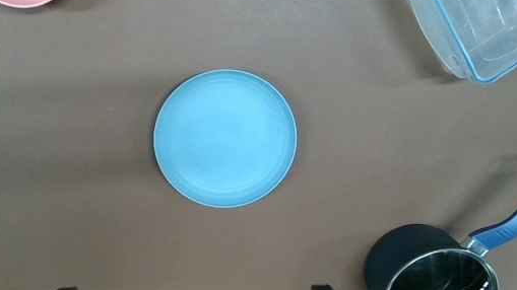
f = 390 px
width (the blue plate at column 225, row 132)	20.3 cm
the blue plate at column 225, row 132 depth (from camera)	56.8 cm
